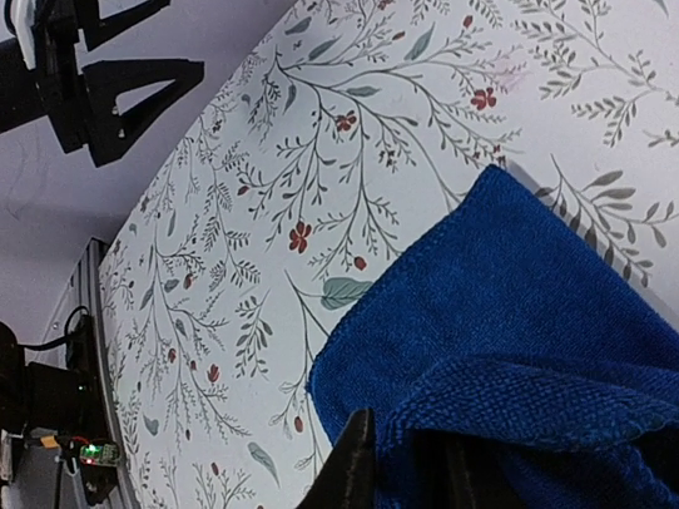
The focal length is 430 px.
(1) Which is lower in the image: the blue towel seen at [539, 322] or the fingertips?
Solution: the fingertips
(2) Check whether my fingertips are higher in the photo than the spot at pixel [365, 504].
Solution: yes
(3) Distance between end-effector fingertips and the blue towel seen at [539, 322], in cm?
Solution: 7.3 cm
